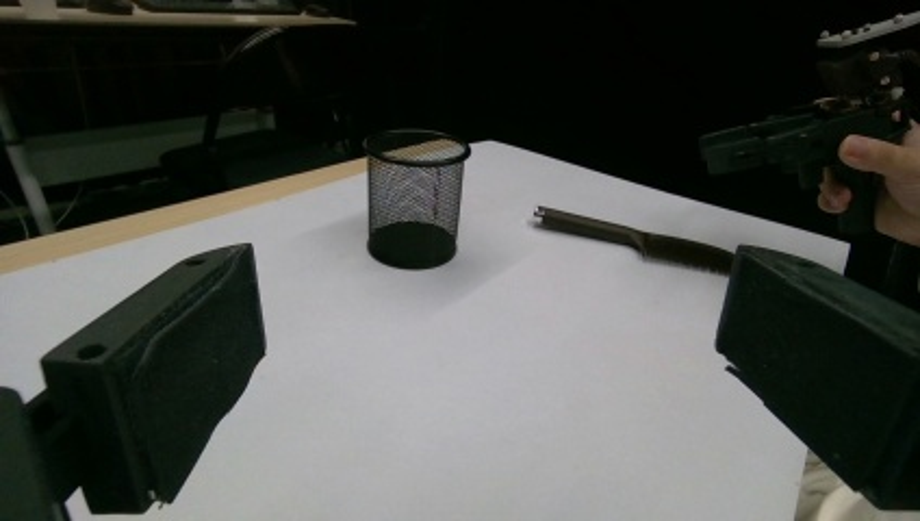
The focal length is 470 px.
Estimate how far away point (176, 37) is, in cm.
101.6
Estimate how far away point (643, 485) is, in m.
0.247
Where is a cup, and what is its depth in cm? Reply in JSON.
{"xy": [426, 189], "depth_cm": 37.5}
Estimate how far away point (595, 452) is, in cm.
26.2
